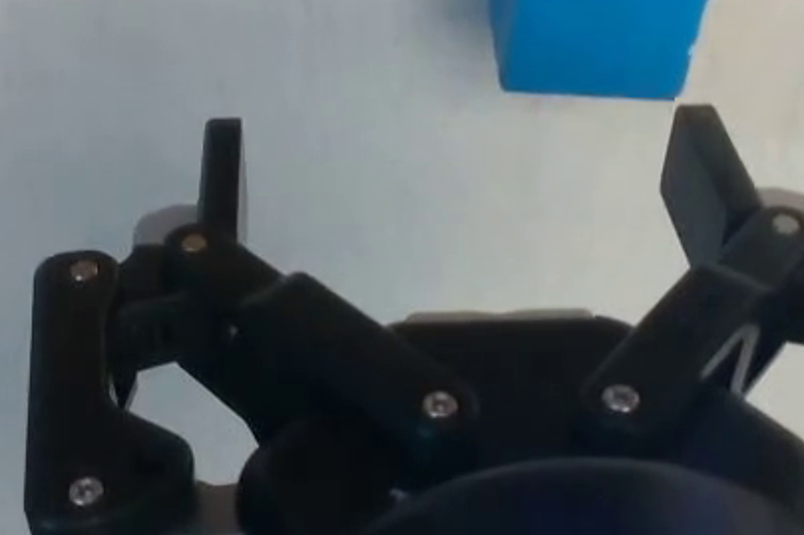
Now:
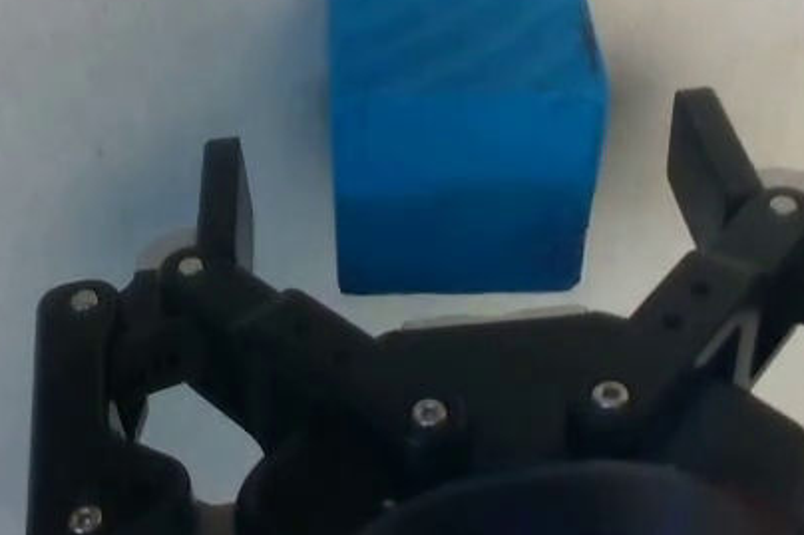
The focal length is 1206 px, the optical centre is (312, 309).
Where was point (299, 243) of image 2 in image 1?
[440, 92]
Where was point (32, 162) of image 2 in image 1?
[249, 0]
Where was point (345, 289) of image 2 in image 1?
[505, 84]
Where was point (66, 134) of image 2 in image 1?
out of view
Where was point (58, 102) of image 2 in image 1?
out of view
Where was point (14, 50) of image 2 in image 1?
out of view
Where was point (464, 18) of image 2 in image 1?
out of view
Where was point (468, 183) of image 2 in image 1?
out of view
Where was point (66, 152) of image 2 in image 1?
out of view
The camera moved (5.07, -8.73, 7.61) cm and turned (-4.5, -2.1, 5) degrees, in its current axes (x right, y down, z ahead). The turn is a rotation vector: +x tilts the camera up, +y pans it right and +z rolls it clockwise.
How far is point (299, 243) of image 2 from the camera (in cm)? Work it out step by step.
Same point in image 1: (440, 92)
Lens distortion: small
Without the rotation = (440, 92) rotated by (4.5, 2.1, -5) degrees = (463, -21)
Shift in y = -21 - 243 = -264 px
Pixels from centre = -21 - 309 = -330 px
Depth = (focal length * move down - pixels from centre * move ahead) / shift = (1206 * (-8.73) - (-330) * 7.61) / (-264) = (-10528.38 - (-2511.3)) / (-264) = -8017.08 / (-264) = 30.4 cm
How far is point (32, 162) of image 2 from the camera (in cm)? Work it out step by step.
Same point in image 1: (249, 0)
Lens distortion: small
Without the rotation = (249, 0) rotated by (4.5, 2.1, -5) degrees = (261, -98)
Shift in y = -98 - 162 = -260 px
Pixels from centre = -98 - 309 = -407 px
Depth = (focal length * move down - pixels from centre * move ahead) / shift = (1206 * (-8.73) - (-407) * 7.61) / (-260) = (-10528.38 - (-3097.27)) / (-260) = -7431.11 / (-260) = 28.6 cm
